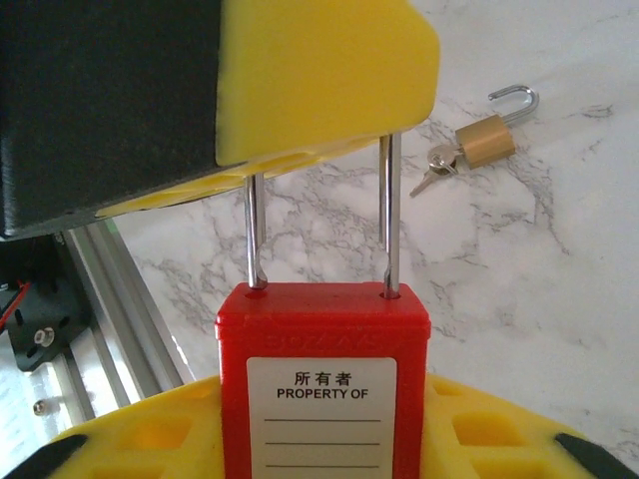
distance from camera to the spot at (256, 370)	0.07m.
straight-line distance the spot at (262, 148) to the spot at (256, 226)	0.03m.
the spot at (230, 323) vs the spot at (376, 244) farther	The spot at (376, 244).
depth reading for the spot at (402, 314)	0.07m.
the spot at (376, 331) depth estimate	0.07m.
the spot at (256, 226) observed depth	0.08m.
